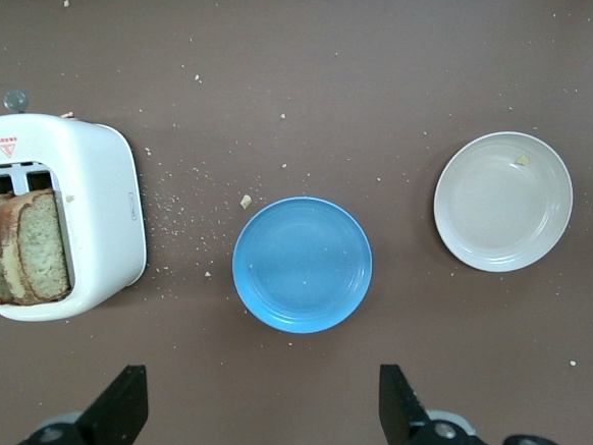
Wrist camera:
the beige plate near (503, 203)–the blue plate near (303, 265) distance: 30 centimetres.
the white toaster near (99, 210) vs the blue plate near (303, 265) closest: The white toaster.
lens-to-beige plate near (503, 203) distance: 57 centimetres.
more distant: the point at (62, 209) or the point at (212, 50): The point at (212, 50).
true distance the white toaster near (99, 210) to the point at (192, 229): 16 centimetres.
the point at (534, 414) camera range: 62 centimetres.
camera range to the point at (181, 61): 54 centimetres.
